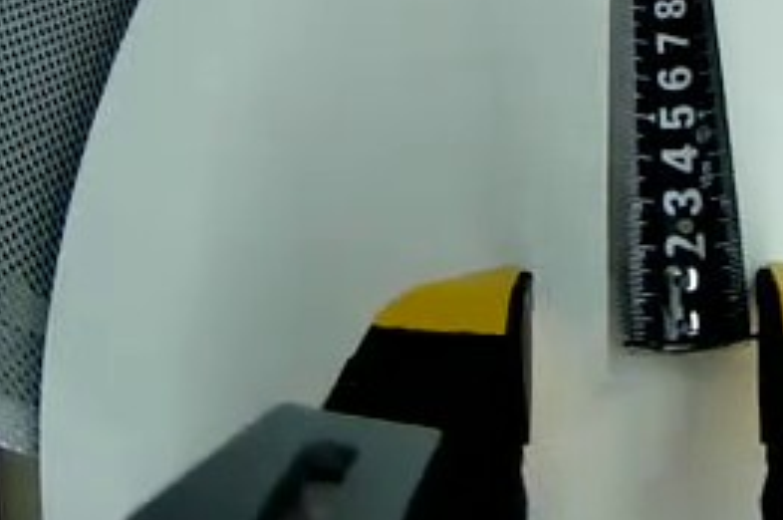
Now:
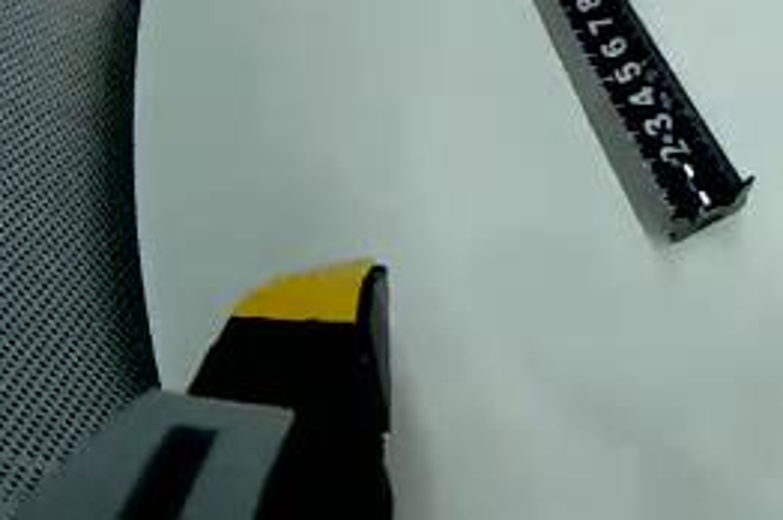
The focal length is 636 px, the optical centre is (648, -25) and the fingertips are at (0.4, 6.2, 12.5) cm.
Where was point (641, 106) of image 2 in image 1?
[672, 168]
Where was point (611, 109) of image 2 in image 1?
[636, 154]
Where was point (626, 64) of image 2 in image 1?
[679, 105]
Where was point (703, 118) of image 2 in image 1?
[752, 209]
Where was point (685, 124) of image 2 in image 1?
[716, 215]
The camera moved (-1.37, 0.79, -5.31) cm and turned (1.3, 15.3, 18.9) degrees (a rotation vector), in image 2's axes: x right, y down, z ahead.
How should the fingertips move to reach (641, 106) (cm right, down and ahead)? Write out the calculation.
In image 1: (672, 168)
Lens distortion: small
Without the rotation = (672, 168) rotated by (-1.3, -15.3, -18.9) degrees = (568, 196)
Disparity in y = 196 - 106 = 90 px
Pixels from centre = 196 - (-25) = 221 px
Depth = (focal length * move down - pixels from centre * move ahead) / disparity = (636 * 0.79 - 221 * (-5.31)) / 90 = (502.44 - (-1173.51)) / 90 = 1675.95 / 90 = 18.6 cm
Right of the camera = (x - centre x) * depth / focal length = (641 - 648) * 18.6 / 636 = -0.2 cm
Down from the camera = (y - centre y) * depth / focal length = (106 - (-25)) * 18.6 / 636 = 3.8 cm
Offset = (right, down, depth) - fingertips = (-0.2, 3.8, 18.6) - (0.4, 6.2, 12.5) = (-0.6, -2.4, 6.1) cm
Between the fingers? no
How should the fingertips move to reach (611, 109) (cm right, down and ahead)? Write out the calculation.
In image 1: (636, 154)
Lens distortion: small
Without the rotation = (636, 154) rotated by (-1.3, -15.3, -18.9) degrees = (528, 197)
Disparity in y = 197 - 109 = 88 px
Pixels from centre = 197 - (-25) = 222 px
Depth = (focal length * move down - pixels from centre * move ahead) / disparity = (636 * 0.79 - 222 * (-5.31)) / 88 = (502.44 - (-1178.82)) / 88 = 1681.26 / 88 = 19.1 cm
Right of the camera = (x - centre x) * depth / focal length = (611 - 648) * 19.1 / 636 = -1.1 cm
Down from the camera = (y - centre y) * depth / focal length = (109 - (-25)) * 19.1 / 636 = 4.0 cm
Offset = (right, down, depth) - fingertips = (-1.1, 4.0, 19.1) - (0.4, 6.2, 12.5) = (-1.5, -2.2, 6.6) cm
Between the fingers? no
